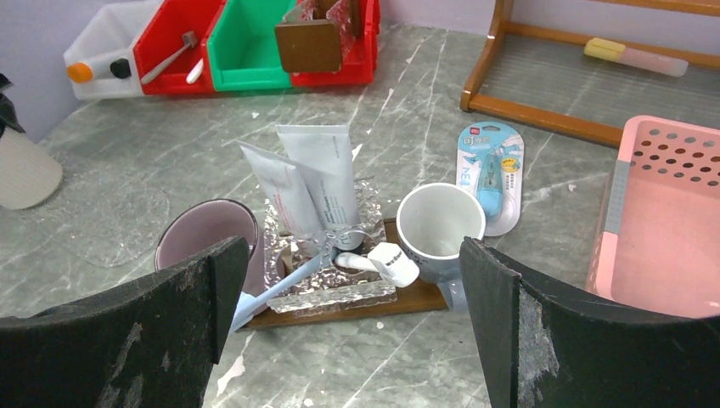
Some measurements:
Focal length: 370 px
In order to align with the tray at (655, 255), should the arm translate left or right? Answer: right
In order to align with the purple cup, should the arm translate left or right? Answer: left
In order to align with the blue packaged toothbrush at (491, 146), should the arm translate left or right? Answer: right
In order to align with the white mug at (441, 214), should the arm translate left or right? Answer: right
